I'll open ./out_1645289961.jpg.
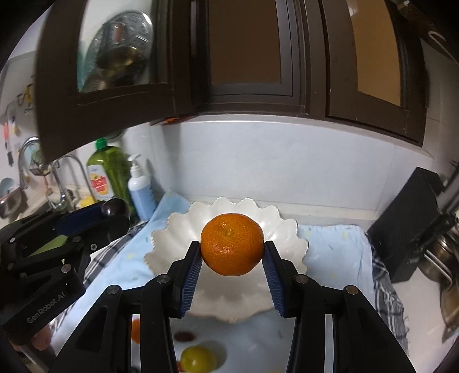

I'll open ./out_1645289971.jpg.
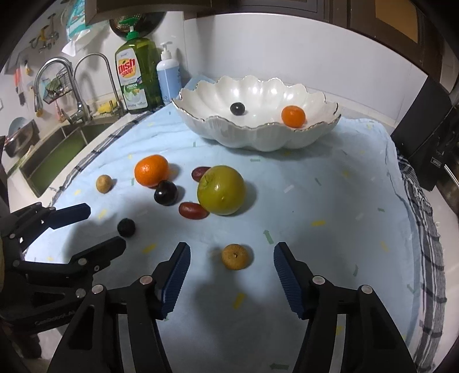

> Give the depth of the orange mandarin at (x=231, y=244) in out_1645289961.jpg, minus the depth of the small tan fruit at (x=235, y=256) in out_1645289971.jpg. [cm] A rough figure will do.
-3
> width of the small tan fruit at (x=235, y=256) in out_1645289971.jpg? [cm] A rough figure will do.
2
